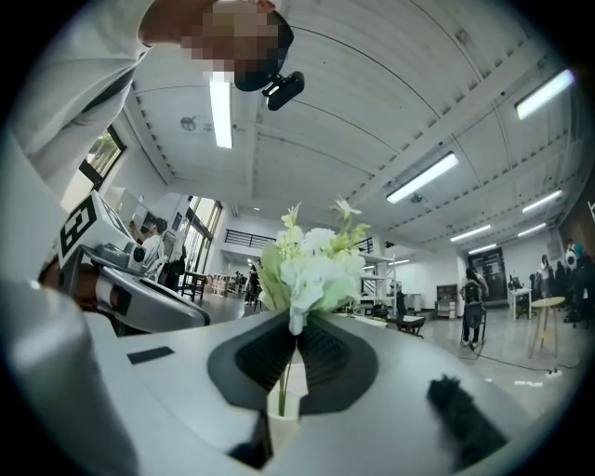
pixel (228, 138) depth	1.30 m
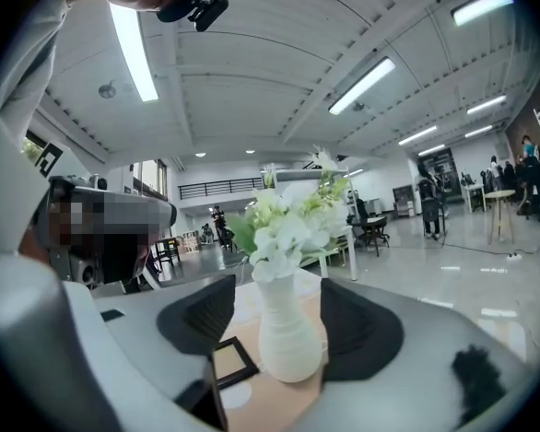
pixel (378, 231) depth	2.57 m
